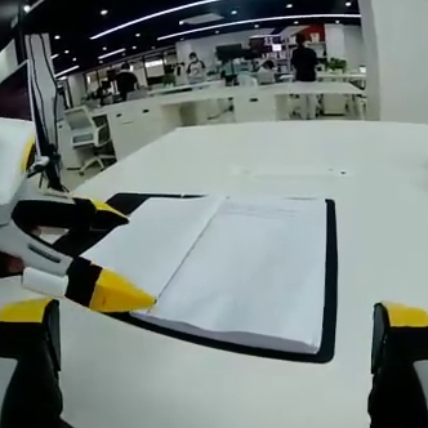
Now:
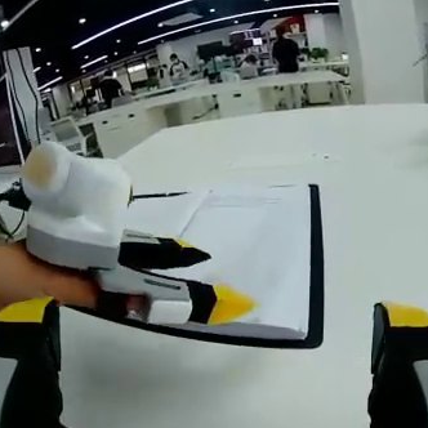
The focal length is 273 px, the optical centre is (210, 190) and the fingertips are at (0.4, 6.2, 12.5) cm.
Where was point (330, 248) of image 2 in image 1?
[344, 264]
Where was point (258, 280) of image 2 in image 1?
[273, 292]
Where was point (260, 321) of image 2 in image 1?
[273, 333]
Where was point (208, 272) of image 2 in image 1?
[223, 281]
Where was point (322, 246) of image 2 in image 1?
[337, 262]
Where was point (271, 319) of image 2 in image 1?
[284, 331]
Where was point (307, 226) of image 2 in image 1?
[323, 241]
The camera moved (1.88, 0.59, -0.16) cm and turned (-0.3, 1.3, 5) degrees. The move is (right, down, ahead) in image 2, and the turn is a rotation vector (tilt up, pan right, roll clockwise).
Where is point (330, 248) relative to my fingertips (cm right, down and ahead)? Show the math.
In image 1: (344, 264)
Lens distortion: too large to triangulate
Depth ~ 31.3 cm
Right of the camera ~ 15.0 cm
Down from the camera ~ 7.2 cm
Offset = (right, down, depth) - fingertips = (15.0, 7.2, 31.3) - (0.4, 6.2, 12.5) = (14.6, 1.0, 18.8) cm
Between the fingers? no
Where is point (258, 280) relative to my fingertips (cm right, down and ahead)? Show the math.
In image 1: (273, 292)
Lens distortion: too large to triangulate
Depth ~ 27.9 cm
Right of the camera ~ 5.1 cm
Down from the camera ~ 9.7 cm
Offset = (right, down, depth) - fingertips = (5.1, 9.7, 27.9) - (0.4, 6.2, 12.5) = (4.7, 3.5, 15.4) cm
Between the fingers? no
